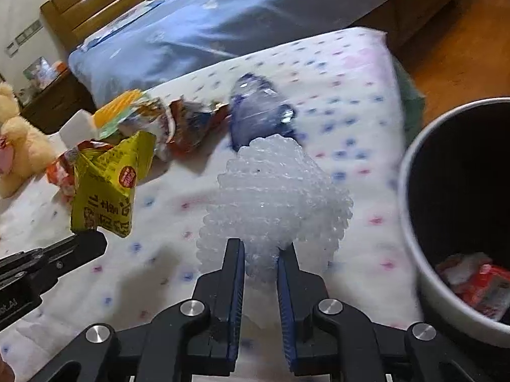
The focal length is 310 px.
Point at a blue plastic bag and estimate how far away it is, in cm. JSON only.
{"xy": [255, 115], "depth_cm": 22.2}
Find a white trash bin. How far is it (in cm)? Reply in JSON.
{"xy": [451, 306], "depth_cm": 12.8}
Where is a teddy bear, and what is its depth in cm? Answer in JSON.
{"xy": [8, 135], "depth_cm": 45.7}
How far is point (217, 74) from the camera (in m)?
0.41
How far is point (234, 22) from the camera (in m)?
0.65
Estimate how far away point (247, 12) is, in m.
0.66
